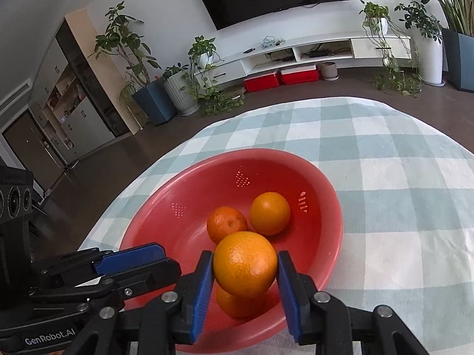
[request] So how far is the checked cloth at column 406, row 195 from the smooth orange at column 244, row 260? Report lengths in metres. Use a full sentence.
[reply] Measured point to point, the checked cloth at column 406, row 195 and the smooth orange at column 244, row 260 are 0.183 m apart.
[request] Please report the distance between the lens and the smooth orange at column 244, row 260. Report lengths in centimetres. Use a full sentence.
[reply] In camera coordinates, the smooth orange at column 244, row 260 has a depth of 10.4 cm.
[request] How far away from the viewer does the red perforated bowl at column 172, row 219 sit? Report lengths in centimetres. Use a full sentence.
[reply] The distance between the lens and the red perforated bowl at column 172, row 219 is 23.2 cm.
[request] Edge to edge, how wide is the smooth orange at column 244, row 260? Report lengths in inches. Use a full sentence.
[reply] Measured across, the smooth orange at column 244, row 260 comes to 1.3 in.
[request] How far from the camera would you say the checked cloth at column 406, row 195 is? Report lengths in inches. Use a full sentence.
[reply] The depth of the checked cloth at column 406, row 195 is 6.9 in.
